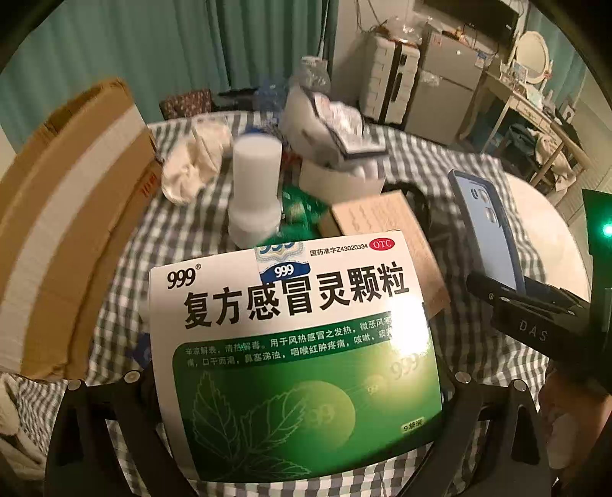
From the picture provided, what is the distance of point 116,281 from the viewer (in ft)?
0.67

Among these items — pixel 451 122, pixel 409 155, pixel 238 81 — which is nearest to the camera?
pixel 409 155

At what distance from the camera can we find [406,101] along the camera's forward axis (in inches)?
39.42

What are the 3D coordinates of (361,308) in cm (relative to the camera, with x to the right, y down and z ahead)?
(1.9, 1.4, 6.7)

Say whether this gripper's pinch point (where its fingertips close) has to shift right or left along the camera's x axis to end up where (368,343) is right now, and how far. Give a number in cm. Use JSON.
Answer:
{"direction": "right", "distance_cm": 2.1}

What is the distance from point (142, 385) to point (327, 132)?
0.21 meters

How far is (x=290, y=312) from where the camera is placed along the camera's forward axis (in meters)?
0.07

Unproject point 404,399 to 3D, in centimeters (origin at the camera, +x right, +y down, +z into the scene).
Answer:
(3.2, 4.1, 5.6)

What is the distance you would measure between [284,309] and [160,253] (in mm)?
215

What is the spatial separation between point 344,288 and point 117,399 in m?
0.08

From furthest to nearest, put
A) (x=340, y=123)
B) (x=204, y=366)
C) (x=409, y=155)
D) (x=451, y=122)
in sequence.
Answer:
(x=451, y=122) > (x=409, y=155) > (x=340, y=123) > (x=204, y=366)

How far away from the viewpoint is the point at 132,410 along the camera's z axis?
0.155 feet

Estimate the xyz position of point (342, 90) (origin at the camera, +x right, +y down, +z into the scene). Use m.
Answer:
(0.254, -0.939, 1.022)

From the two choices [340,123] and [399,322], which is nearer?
[399,322]

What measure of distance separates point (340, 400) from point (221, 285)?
4.9 cm

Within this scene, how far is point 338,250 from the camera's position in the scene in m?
0.07

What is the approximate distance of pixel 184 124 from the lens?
316 millimetres

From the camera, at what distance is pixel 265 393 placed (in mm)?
58

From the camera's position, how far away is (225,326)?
65 millimetres

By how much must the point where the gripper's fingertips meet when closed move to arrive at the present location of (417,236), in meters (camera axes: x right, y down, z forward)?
(0.103, -0.057, 0.049)

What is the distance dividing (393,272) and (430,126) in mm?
1569

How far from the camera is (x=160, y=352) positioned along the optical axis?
62mm

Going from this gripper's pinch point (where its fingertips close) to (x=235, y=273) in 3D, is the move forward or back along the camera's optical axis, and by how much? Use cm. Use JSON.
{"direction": "back", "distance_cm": 5.9}

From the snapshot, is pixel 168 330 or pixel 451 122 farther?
pixel 451 122

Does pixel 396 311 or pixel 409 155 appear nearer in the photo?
pixel 396 311

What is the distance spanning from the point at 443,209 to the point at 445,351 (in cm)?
17.0

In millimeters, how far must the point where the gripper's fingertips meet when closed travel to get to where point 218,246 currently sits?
135
